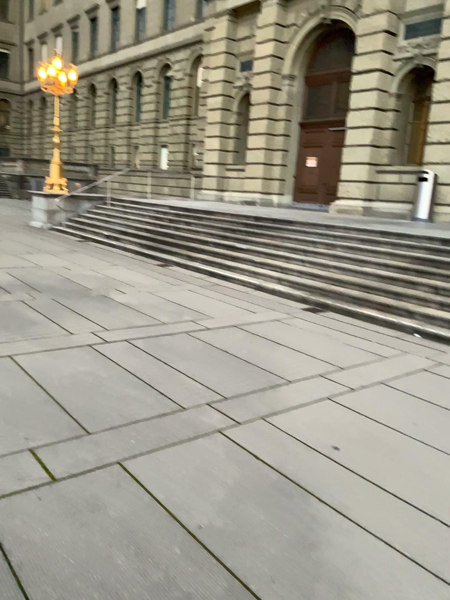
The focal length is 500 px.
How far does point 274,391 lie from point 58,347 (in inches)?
82.9

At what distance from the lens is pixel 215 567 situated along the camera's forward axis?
213cm

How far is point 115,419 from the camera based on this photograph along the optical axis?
3.42 m

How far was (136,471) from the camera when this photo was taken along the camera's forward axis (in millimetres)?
2811

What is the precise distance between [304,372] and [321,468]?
5.68ft

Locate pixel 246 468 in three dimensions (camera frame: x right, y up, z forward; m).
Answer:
(0.13, -1.04, 2.94)

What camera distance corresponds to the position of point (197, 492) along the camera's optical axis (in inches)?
105

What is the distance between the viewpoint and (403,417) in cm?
389

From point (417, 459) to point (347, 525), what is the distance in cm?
100

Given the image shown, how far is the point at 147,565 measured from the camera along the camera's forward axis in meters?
2.11

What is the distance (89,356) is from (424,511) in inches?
121

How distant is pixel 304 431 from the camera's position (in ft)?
11.5

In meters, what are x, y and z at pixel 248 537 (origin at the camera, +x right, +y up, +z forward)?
(0.11, -1.15, 2.35)

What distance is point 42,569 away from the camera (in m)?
2.03

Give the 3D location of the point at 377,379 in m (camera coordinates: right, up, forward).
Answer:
(1.44, -0.81, 4.69)

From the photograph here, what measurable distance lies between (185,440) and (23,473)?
98 centimetres

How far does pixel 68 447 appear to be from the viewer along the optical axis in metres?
3.00
